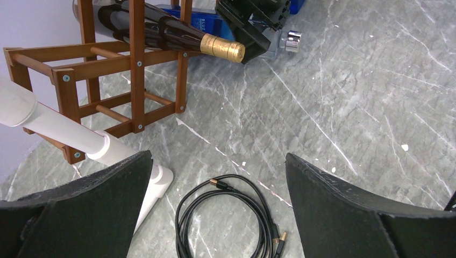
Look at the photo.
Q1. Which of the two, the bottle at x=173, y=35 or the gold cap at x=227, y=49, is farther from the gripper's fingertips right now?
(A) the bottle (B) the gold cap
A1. A

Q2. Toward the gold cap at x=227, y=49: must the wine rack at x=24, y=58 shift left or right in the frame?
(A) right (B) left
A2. A

